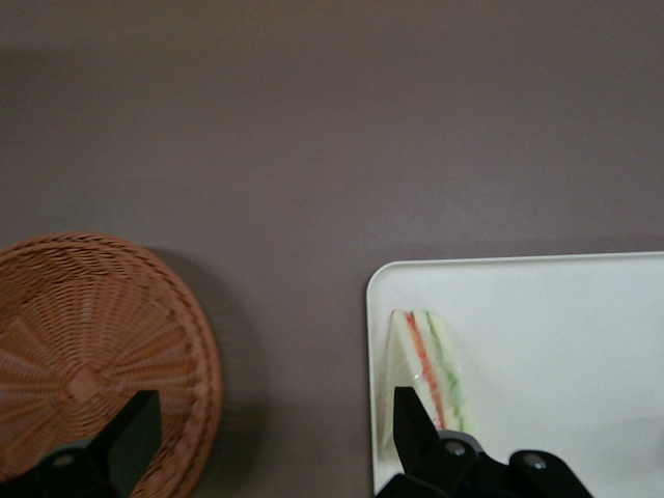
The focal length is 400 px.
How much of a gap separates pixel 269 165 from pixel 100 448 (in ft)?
1.178

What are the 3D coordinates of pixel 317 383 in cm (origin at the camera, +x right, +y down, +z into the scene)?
(-1.7, 13.0, 40.4)

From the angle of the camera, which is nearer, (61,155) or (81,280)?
(81,280)

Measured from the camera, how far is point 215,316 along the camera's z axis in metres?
0.414

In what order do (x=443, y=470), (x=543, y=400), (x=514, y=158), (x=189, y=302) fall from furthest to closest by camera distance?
(x=514, y=158) → (x=543, y=400) → (x=189, y=302) → (x=443, y=470)

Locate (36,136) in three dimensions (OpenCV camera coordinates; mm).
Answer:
(-333, -132, 448)

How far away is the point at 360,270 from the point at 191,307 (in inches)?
6.65

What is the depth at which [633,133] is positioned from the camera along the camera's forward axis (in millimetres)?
431

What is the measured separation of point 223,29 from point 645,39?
0.473 meters

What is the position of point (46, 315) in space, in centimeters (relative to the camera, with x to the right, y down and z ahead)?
(-29.4, 6.3, 40.7)

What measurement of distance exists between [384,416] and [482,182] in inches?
10.34

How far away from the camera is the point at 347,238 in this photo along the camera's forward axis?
42.4cm

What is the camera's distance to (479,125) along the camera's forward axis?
0.437 metres

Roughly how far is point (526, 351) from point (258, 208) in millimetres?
311

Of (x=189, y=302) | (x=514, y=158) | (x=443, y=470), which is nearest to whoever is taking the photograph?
(x=443, y=470)

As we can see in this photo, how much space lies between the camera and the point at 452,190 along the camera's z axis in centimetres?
42.8

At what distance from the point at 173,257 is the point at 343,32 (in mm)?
315

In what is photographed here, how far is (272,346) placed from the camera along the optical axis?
16.13 inches

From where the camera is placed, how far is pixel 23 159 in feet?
1.458

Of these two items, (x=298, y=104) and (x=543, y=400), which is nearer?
(x=543, y=400)

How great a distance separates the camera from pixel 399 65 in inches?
17.65

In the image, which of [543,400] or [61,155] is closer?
[543,400]

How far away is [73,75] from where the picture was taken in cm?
45.7
